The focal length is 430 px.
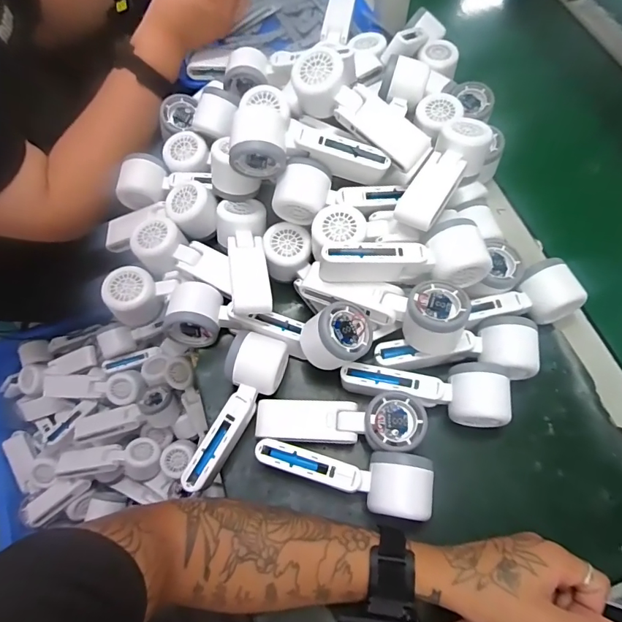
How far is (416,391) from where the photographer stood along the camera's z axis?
1.414 ft

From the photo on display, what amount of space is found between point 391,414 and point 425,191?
0.23 meters

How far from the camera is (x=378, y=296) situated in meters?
0.44

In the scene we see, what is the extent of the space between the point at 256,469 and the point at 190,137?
16.06 inches

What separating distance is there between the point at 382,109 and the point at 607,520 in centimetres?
46.4

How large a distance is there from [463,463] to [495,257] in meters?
0.22

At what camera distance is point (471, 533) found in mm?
417

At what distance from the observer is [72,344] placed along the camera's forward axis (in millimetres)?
848

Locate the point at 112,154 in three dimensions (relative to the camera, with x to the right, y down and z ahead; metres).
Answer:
(-0.269, -0.212, 0.589)

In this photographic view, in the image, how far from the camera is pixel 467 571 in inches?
13.08

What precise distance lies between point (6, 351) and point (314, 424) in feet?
2.30

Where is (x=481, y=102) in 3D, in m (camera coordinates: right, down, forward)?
(0.223, -0.273, 0.576)

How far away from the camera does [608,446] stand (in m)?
0.44

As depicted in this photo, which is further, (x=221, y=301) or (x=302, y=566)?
(x=221, y=301)

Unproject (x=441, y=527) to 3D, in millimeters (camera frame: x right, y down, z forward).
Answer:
(126, 208, 415)

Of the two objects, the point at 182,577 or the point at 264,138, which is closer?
the point at 182,577

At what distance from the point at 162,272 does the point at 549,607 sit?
473 millimetres

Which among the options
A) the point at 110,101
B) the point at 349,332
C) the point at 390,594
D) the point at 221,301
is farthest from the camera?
the point at 110,101

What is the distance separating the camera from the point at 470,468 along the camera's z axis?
1.441ft

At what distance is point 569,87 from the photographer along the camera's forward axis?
2.681 feet

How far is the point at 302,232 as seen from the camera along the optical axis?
0.50 metres

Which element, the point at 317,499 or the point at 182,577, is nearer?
the point at 182,577

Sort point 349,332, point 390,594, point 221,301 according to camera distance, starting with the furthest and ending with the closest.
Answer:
1. point 221,301
2. point 349,332
3. point 390,594
